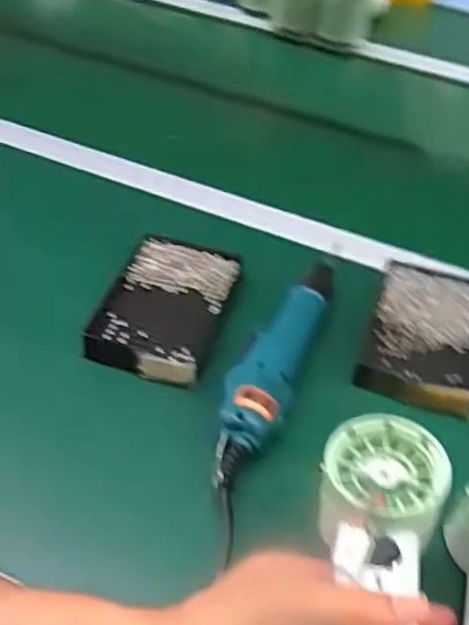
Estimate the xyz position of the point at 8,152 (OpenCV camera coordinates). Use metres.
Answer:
(-0.238, -0.161, 0.757)

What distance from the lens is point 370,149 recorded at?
0.932 m

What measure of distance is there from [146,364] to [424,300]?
23.9cm

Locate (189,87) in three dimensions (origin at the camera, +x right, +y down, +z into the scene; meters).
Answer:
(-0.058, -0.276, 0.933)

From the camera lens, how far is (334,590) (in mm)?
284

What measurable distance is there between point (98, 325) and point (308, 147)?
1.694 ft

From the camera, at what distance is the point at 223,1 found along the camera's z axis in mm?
1123

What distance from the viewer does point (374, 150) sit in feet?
3.071

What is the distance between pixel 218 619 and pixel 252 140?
0.776 m

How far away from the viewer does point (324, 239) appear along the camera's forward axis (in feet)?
2.168

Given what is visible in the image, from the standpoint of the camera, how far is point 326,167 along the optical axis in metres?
0.972

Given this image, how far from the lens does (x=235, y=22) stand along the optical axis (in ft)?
3.684

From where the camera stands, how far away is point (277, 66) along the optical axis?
113.3 centimetres

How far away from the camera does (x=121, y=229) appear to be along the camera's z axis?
727 mm

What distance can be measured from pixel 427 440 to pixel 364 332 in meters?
0.201

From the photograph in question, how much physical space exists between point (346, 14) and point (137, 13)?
353 mm

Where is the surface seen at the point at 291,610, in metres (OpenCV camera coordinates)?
(0.025, 0.130, 0.277)

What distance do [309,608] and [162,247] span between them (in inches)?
14.93
